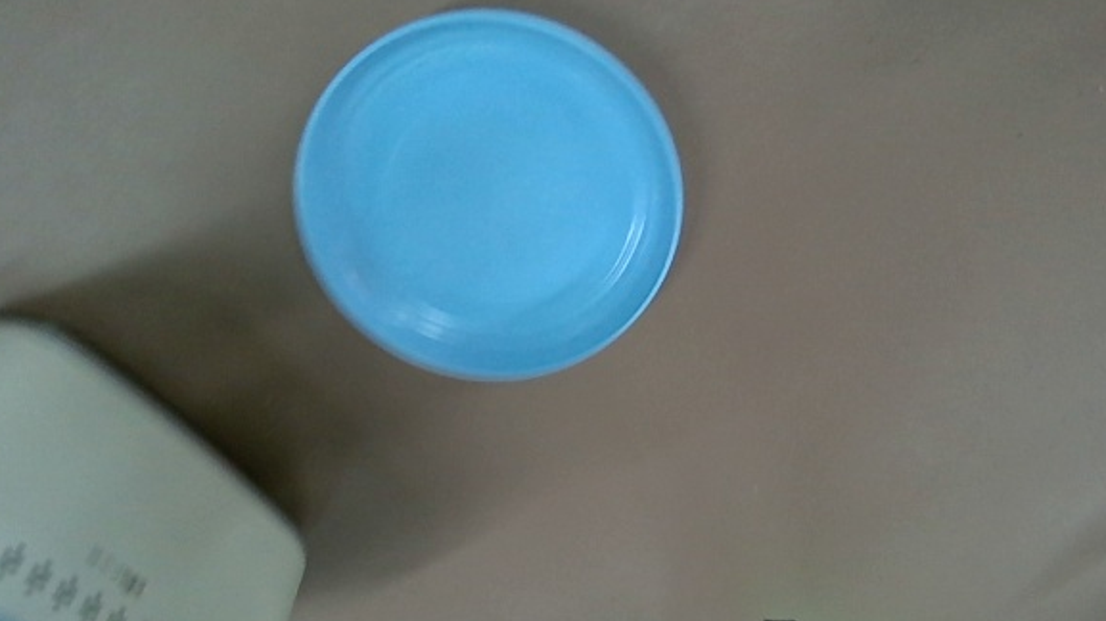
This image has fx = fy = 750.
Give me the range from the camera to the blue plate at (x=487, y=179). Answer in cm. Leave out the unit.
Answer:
39.6
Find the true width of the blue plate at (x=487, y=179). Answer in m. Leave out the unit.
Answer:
0.200
